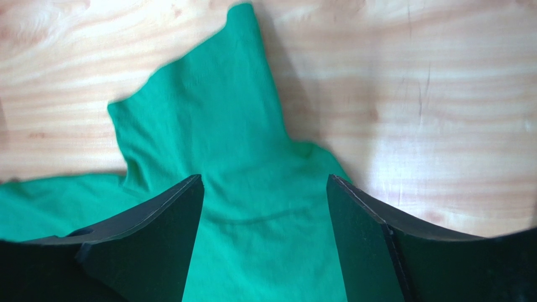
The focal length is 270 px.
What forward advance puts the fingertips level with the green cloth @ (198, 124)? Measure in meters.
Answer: 0.073 m
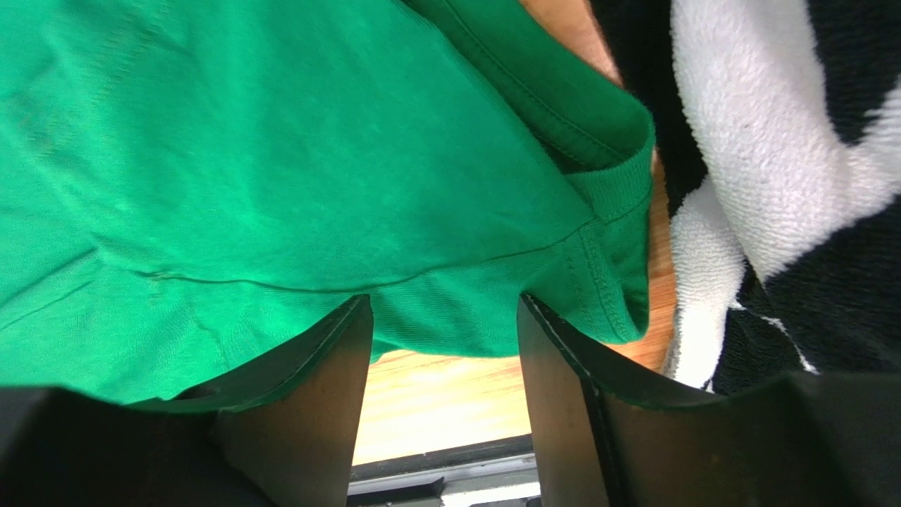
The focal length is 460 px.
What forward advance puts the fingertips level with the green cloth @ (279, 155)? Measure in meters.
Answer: 0.055 m
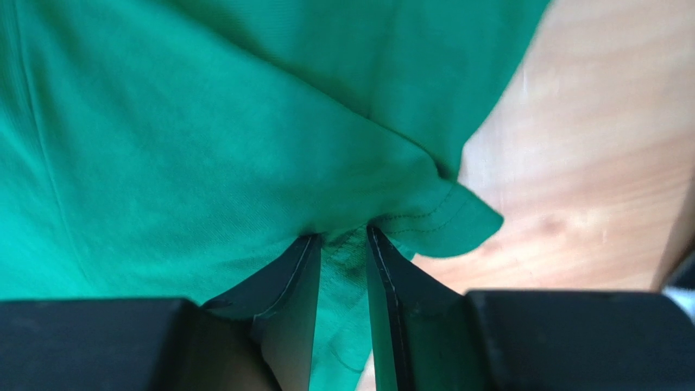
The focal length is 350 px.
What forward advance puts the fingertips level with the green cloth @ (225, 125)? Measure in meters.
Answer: 0.019 m
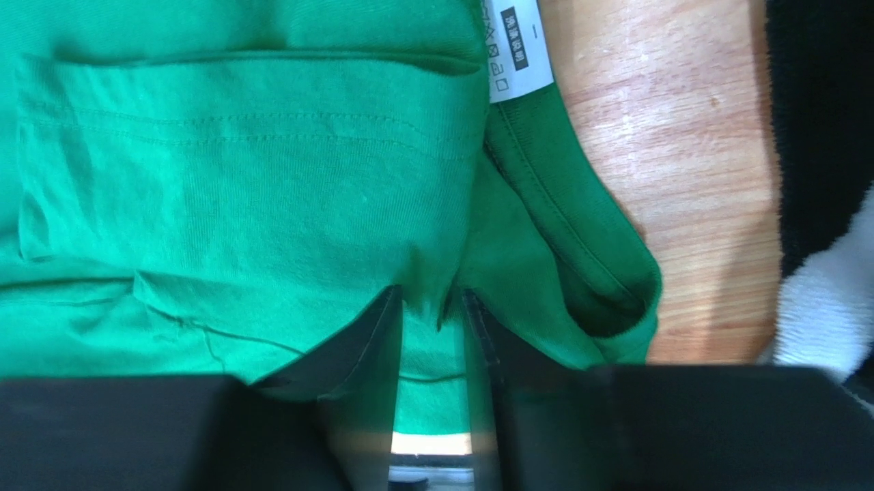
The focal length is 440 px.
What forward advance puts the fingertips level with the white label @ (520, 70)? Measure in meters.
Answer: 0.032 m
